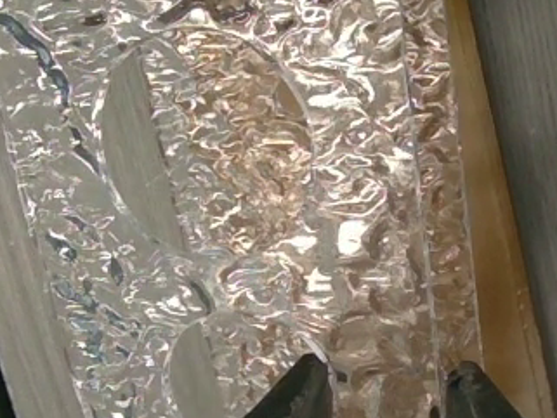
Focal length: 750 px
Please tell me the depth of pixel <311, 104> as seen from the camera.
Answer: about 0.127m
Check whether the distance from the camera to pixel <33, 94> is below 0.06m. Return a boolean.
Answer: false
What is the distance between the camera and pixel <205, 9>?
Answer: about 0.127m
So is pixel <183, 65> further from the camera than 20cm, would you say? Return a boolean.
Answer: false
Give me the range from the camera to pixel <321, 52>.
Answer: about 0.124m
